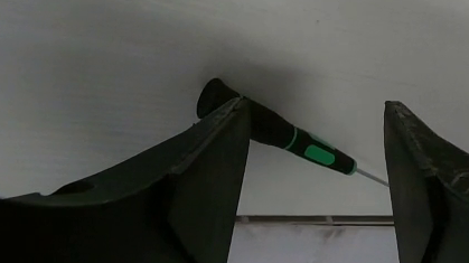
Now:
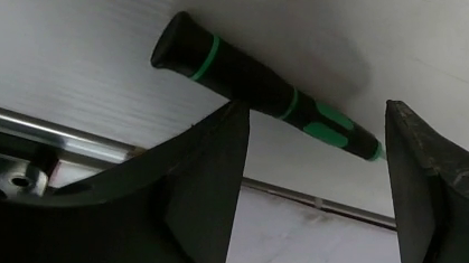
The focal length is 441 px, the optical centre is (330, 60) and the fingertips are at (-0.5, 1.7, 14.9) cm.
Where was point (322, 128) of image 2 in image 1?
[316, 149]
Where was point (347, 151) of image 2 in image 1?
[333, 169]
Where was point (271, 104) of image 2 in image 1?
[278, 139]
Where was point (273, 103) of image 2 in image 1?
[280, 138]
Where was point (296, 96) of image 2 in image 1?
[296, 132]
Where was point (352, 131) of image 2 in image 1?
[335, 151]
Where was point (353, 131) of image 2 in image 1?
[336, 152]
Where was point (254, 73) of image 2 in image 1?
[265, 119]
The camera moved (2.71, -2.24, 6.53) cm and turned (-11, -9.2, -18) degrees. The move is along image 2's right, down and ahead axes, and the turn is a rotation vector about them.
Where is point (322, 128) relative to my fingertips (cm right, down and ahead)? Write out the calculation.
In image 1: (316, 149)
Lens distortion: small
Corrected for the turn = (316, 149) rotated by (11, 9.2, 18) degrees = (372, 67)
Disparity in y = 67 - 128 = -61 px
Pixels from centre = 67 - 60 = 7 px
Depth = (focal length · move down - pixels from centre · move ahead) / disparity = (441 · (-2.24) - 7 · 6.53) / (-61) = (-987.84 - 45.71) / (-61) = -1033.55 / (-61) = 16.9 cm
Right of the camera = (x - centre x) · depth / focal length = (322 - 330) · 16.9 / 441 = -0.3 cm
Down from the camera = (y - centre y) · depth / focal length = (128 - 60) · 16.9 / 441 = 2.6 cm
From the fingertips = (right, down, depth) - fingertips = (-0.3, 2.6, 16.9) - (-0.5, 1.7, 14.9) = (0.2, 0.9, 2.0) cm
If I closed now, would that point be between the fingertips? no
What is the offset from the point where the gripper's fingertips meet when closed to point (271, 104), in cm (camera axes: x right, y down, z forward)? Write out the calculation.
In image 1: (278, 139)
Lens distortion: small
Corrected for the turn = (278, 139) rotated by (11, 9.2, 18) degrees = (340, 46)
Disparity in x = 340 - 271 = 69 px
Pixels from centre = 340 - 330 = 10 px
Depth = (focal length · move right - pixels from centre · move ahead) / disparity = (441 · 2.71 - 10 · 6.53) / 69 = (1195.11 - 65.3) / 69 = 1129.81 / 69 = 16.4 cm
Right of the camera = (x - centre x) · depth / focal length = (271 - 330) · 16.4 / 441 = -2.2 cm
Down from the camera = (y - centre y) · depth / focal length = (104 - 60) · 16.4 / 441 = 1.6 cm
From the fingertips = (right, down, depth) - fingertips = (-2.2, 1.6, 16.4) - (-0.5, 1.7, 14.9) = (-1.7, -0.1, 1.5) cm
If I closed now, would that point be between the fingertips? maybe
